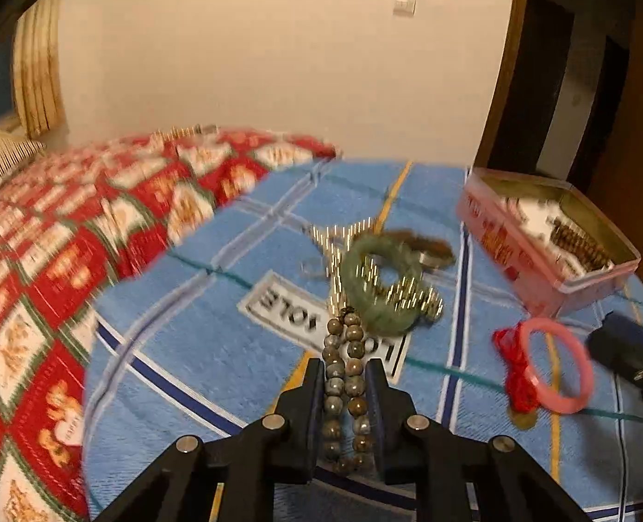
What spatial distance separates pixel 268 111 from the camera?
1.284 meters

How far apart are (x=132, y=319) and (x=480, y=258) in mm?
258

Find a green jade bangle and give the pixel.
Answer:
(372, 295)

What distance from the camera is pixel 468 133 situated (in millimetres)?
1084

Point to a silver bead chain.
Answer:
(334, 271)

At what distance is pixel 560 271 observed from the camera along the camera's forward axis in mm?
145

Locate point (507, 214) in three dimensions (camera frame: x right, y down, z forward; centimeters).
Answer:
(14.9, -4.2, 19.5)

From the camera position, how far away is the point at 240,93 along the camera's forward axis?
1245 mm

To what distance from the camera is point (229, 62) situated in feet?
3.724

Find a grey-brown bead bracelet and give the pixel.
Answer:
[343,387]

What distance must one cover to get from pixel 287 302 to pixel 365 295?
49mm

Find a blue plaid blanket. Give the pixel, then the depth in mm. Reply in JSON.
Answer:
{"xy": [177, 345], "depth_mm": 127}

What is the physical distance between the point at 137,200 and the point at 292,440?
0.990ft

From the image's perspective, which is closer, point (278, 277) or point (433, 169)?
point (278, 277)

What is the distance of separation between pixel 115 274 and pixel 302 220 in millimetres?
162

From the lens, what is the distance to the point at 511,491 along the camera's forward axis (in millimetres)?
39

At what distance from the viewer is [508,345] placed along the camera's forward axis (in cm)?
14.8

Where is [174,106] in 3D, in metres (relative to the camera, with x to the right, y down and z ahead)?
(-0.877, -0.939, 1.347)

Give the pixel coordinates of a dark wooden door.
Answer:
(640, 137)

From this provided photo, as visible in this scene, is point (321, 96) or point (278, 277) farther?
point (321, 96)

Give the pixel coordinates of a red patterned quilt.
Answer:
(38, 253)

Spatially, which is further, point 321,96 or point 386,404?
point 321,96

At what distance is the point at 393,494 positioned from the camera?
8.5 centimetres
